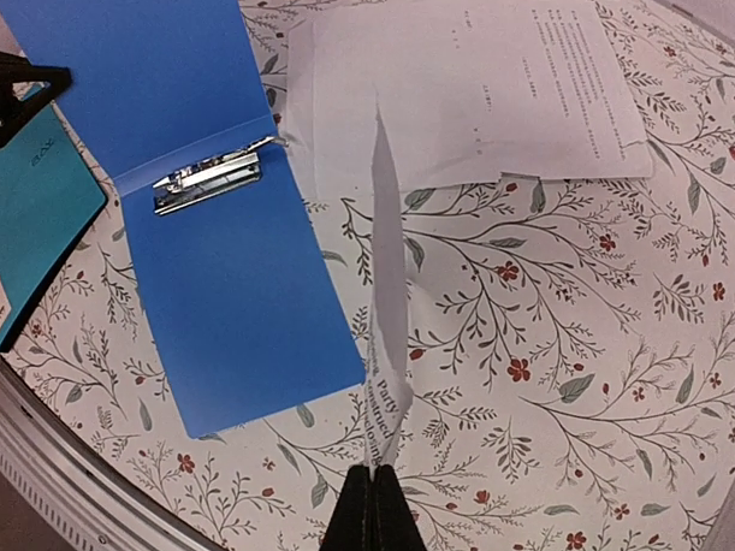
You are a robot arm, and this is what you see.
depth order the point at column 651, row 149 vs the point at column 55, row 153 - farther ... the point at column 55, row 153
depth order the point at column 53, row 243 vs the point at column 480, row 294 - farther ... the point at column 53, row 243
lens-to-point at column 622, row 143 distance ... 29.8 cm
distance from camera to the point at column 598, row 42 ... 31.7 cm
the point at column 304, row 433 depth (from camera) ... 30.4 cm
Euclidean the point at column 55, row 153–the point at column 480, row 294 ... 49.3 cm
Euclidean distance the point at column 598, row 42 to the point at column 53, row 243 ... 59.9 cm
